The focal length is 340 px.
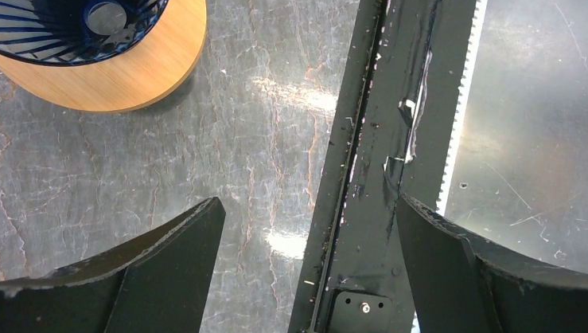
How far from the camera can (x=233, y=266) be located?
1.170 ft

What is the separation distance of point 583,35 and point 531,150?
0.594 feet

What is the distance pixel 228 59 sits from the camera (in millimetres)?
350

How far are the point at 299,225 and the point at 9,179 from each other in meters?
0.267

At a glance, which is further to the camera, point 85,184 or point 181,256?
point 85,184

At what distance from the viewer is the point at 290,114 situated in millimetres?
364

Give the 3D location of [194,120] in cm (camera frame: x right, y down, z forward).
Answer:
(-9.8, -4.5, 34.5)

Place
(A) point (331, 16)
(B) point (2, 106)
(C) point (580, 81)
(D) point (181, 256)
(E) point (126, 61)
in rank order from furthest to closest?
(C) point (580, 81)
(A) point (331, 16)
(B) point (2, 106)
(E) point (126, 61)
(D) point (181, 256)

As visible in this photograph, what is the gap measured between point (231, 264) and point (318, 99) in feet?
0.640

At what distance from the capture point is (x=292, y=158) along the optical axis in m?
0.366

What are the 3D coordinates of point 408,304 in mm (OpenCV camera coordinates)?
(134, 161, 394)

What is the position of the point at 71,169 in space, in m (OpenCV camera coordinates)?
(-0.204, 0.002, 0.324)

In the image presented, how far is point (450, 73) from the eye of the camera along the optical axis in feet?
1.302

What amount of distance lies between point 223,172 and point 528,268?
0.306m

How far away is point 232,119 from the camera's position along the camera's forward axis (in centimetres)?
35.2

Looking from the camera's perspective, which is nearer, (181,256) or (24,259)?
(181,256)

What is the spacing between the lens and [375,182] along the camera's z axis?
38.4 cm

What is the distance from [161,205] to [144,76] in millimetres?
171

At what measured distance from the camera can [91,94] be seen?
0.196m

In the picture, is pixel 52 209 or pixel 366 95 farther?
pixel 366 95

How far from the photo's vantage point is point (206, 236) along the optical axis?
0.419 ft

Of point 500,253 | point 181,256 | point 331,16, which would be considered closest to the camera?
point 500,253

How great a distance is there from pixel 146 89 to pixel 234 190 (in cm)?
16.9
